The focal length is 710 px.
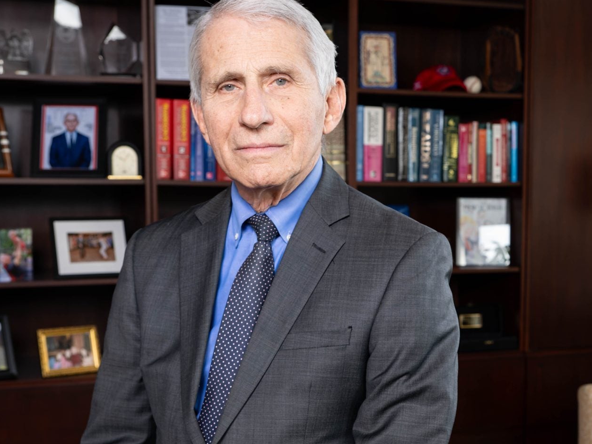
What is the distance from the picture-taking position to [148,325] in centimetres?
122

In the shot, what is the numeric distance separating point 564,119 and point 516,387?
1165 mm

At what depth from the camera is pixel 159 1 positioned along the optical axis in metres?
2.87

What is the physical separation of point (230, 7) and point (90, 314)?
2136mm

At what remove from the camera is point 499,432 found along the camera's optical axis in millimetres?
3147

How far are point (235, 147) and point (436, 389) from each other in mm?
474

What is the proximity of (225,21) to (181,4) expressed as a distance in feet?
6.36

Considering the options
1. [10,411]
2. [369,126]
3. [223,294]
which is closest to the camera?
[223,294]

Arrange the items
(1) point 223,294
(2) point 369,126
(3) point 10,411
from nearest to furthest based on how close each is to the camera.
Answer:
1. (1) point 223,294
2. (3) point 10,411
3. (2) point 369,126

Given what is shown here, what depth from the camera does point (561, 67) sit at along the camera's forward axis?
311cm

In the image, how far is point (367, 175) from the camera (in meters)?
3.00

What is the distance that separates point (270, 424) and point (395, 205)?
7.56 feet

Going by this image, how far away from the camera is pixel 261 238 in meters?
1.20

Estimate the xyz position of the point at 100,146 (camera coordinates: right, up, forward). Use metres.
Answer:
(-0.80, 0.31, 2.84)

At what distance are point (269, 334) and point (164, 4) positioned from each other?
2180 millimetres

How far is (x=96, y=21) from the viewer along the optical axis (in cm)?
288

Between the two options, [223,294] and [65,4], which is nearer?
[223,294]

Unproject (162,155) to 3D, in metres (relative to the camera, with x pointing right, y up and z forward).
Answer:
(-0.52, 0.26, 2.72)

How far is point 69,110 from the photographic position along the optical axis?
2715 mm

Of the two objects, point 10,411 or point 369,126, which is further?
point 369,126

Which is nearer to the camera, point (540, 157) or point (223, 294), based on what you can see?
point (223, 294)

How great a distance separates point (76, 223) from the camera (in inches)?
109

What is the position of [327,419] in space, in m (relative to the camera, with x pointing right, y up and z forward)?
(0.05, -0.30, 1.08)
